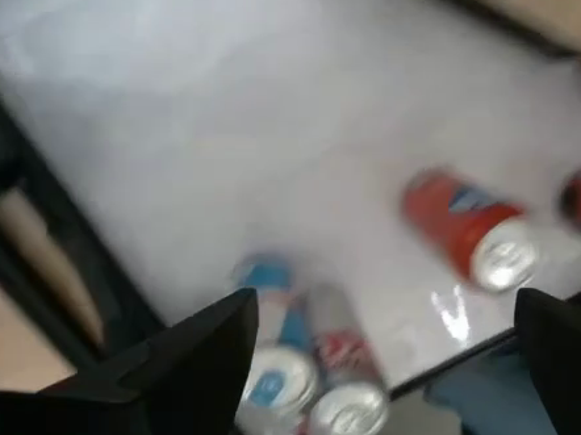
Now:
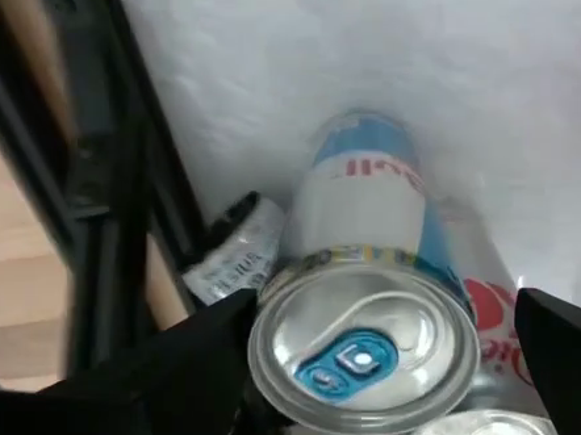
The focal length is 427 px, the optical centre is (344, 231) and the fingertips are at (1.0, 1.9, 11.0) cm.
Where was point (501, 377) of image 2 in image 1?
[348, 372]
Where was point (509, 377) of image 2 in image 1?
[352, 370]
